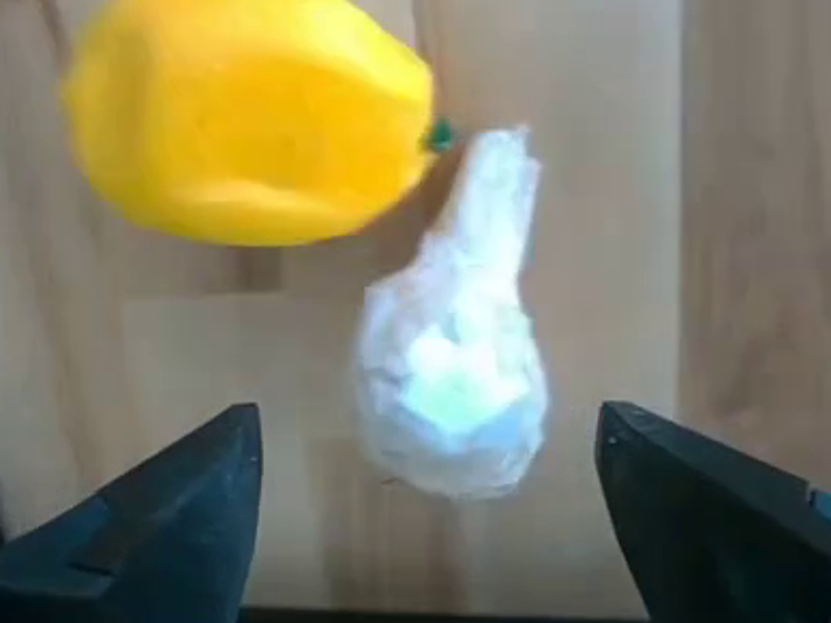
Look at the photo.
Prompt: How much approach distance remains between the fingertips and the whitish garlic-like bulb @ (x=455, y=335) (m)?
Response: 0.018m.

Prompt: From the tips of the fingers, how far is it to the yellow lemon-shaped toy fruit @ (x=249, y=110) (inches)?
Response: 2.3in.

